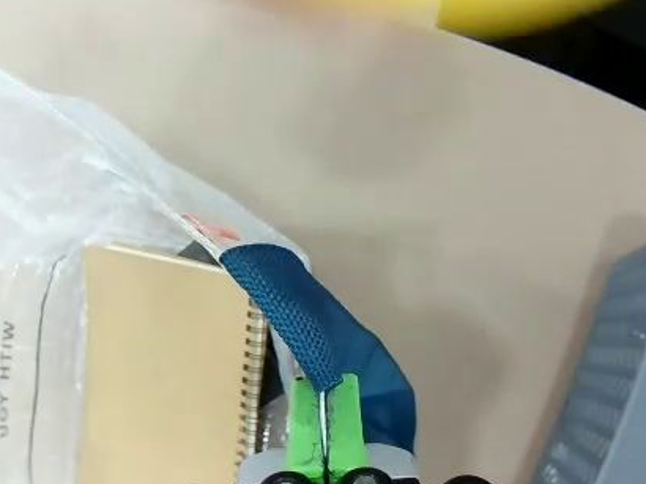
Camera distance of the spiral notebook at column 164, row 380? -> Around 33 centimeters.
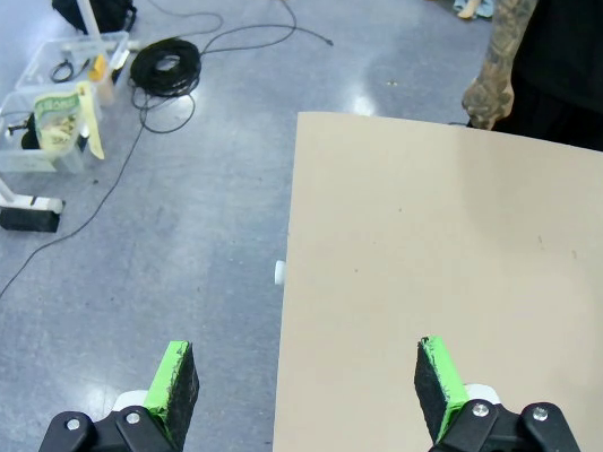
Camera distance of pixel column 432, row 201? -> Around 49 centimeters.
